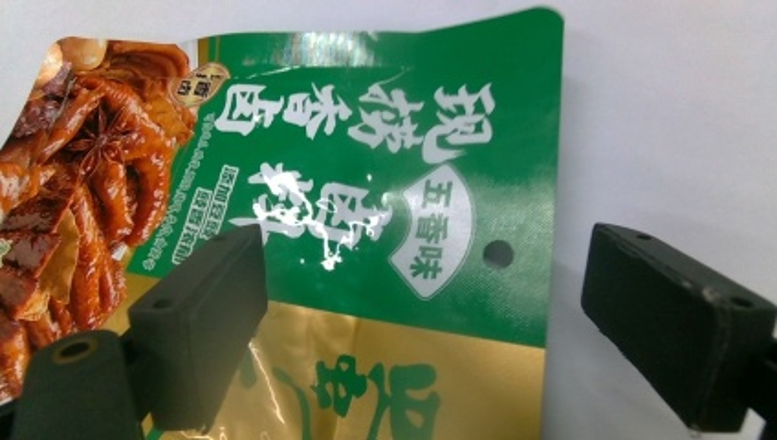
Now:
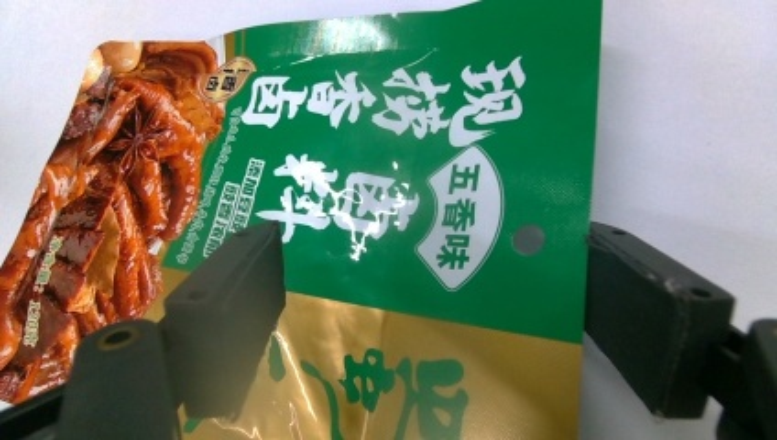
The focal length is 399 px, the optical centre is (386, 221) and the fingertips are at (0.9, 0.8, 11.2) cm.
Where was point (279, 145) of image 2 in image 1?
[254, 153]
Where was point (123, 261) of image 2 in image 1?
[82, 266]
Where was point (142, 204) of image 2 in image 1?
[104, 207]
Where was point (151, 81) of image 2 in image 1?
[116, 81]
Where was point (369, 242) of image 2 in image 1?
[343, 251]
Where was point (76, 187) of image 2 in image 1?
[28, 188]
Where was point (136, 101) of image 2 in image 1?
[100, 101]
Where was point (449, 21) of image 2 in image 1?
[423, 43]
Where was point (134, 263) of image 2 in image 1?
[95, 268]
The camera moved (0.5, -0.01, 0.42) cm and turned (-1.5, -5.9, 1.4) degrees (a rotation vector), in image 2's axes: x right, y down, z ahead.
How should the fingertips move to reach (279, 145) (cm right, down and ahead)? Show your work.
Same point in image 1: (254, 153)
Lens distortion: small
Corrected for the turn = (254, 153) rotated by (1.5, 5.9, -1.4) degrees = (296, 147)
Parallax in x = 296 - 279 = 17 px
Pixels from centre = 296 - 386 = -90 px
Depth = (focal length · move right - pixels from centre · move ahead) / parallax = (399 · 0.5 - (-90) · 0.42) / 17 = (199.5 - (-37.8)) / 17 = 237.3 / 17 = 14.0 cm
Right of the camera = (x - centre x) · depth / focal length = (279 - 386) · 14.0 / 399 = -3.8 cm
Down from the camera = (y - centre y) · depth / focal length = (145 - 221) · 14.0 / 399 = -2.7 cm
From the fingertips = (right, down, depth) - fingertips = (-3.8, -2.7, 14.0) - (0.9, 0.8, 11.2) = (-4.7, -3.5, 2.8) cm
Between the fingers? no
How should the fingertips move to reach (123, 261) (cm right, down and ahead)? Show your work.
Same point in image 1: (82, 266)
Lens distortion: small
Corrected for the turn = (82, 266) rotated by (1.5, 5.9, -1.4) degrees = (144, 259)
Parallax in x = 144 - 123 = 21 px
Pixels from centre = 144 - 386 = -242 px
Depth = (focal length · move right - pixels from centre · move ahead) / parallax = (399 · 0.5 - (-242) · 0.42) / 21 = (199.5 - (-101.64)) / 21 = 301.14 / 21 = 14.3 cm
Right of the camera = (x - centre x) · depth / focal length = (123 - 386) · 14.3 / 399 = -9.4 cm
Down from the camera = (y - centre y) · depth / focal length = (261 - 221) · 14.3 / 399 = 1.4 cm
From the fingertips = (right, down, depth) - fingertips = (-9.4, 1.4, 14.3) - (0.9, 0.8, 11.2) = (-10.3, 0.6, 3.1) cm
Between the fingers? no
